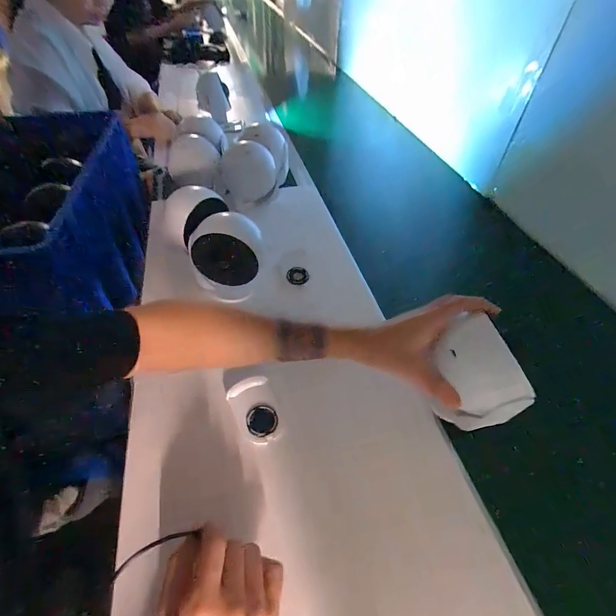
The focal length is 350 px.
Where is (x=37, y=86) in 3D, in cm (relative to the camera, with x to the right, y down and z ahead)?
(-64.8, -52.9, 83.6)

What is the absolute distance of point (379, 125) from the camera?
112.0 centimetres

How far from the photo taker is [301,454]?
19.36 inches

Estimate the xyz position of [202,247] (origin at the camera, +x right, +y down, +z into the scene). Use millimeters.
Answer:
(-157, -91, 519)

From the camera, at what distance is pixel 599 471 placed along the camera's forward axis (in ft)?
1.982

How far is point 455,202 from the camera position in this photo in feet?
3.763

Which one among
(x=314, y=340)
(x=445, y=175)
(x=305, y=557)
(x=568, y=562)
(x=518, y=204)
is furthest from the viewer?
(x=445, y=175)

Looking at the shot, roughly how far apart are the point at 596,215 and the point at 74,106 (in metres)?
1.334

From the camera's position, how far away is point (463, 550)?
0.428 metres

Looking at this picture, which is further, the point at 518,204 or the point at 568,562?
the point at 518,204

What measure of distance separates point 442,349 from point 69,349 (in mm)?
368

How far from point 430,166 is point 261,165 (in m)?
0.648

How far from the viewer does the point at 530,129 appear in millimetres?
834

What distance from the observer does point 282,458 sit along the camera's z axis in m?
0.491

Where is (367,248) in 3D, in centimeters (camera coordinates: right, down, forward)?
(23.6, -23.8, 138.9)

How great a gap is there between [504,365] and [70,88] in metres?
1.044

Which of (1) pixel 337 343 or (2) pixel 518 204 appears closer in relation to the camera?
(1) pixel 337 343

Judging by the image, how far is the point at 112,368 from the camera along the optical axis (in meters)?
0.346

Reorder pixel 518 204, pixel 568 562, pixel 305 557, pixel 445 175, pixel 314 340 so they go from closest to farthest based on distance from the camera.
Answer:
pixel 314 340
pixel 305 557
pixel 568 562
pixel 518 204
pixel 445 175

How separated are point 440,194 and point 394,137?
0.240 m

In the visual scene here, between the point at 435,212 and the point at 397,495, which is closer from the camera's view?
the point at 397,495

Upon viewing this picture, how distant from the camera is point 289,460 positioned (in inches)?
19.33

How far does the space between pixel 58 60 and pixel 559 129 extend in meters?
1.136
